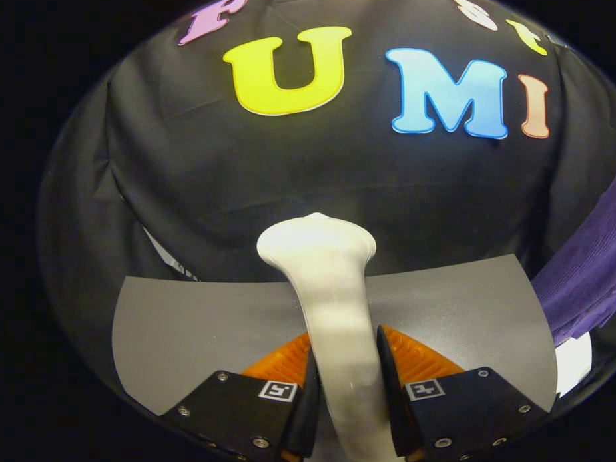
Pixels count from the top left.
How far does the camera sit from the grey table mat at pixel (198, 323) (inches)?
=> About 7.8 inches
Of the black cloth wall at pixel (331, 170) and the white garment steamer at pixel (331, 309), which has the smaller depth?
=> The white garment steamer
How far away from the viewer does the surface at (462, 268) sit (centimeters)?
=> About 18.2 centimeters
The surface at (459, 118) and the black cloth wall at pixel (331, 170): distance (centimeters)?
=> About 39.7 centimeters
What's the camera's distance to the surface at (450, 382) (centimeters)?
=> About 5.3 centimeters
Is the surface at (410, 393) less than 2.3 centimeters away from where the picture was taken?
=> No
